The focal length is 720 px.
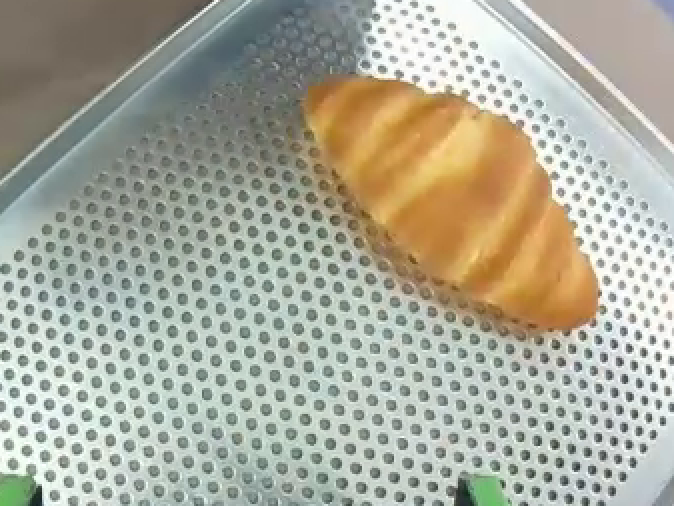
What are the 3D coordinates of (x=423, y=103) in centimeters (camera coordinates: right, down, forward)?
(3.4, -5.8, 27.8)

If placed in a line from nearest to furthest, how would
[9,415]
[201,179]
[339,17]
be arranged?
[9,415] < [201,179] < [339,17]

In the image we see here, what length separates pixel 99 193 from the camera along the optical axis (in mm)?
281

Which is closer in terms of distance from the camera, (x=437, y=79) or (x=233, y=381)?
(x=233, y=381)

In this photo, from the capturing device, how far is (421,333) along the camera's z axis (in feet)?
0.983

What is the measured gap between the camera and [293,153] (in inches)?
11.84

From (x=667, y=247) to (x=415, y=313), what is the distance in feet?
0.449

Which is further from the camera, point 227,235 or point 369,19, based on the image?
point 369,19

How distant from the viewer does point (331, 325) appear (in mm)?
292

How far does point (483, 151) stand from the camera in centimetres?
27.4

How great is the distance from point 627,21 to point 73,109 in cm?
28.2

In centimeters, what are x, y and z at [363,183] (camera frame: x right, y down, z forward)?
(1.0, -2.6, 27.0)

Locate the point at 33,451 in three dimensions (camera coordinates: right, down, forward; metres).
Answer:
(-0.118, 0.078, 0.259)

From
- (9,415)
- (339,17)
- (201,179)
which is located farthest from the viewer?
(339,17)

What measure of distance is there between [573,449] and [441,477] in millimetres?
65

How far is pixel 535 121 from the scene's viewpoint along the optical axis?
32.8 cm

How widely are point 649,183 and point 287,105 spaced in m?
0.181

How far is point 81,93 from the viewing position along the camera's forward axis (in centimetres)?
28.7

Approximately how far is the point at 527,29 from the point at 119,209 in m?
0.208

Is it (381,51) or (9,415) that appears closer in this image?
(9,415)

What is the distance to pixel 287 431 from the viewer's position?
281 mm

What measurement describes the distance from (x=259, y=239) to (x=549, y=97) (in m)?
0.155

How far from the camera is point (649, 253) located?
1.080 ft
